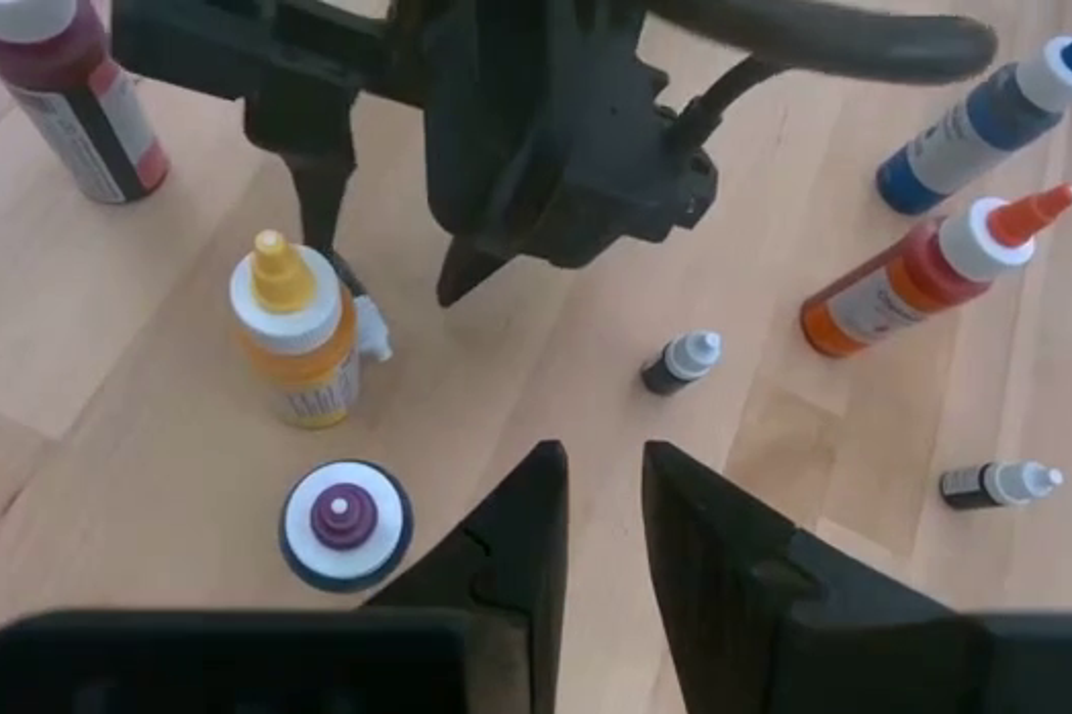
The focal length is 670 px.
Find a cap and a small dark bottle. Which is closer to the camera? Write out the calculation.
Cap: pixel (287, 299), depth ≈ 16.1 cm
Small dark bottle: pixel (686, 359), depth ≈ 25.8 cm
Depths: 16.1 < 25.8
Closer: cap
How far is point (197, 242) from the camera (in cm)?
26.4
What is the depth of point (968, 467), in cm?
31.2
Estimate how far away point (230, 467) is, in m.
0.241
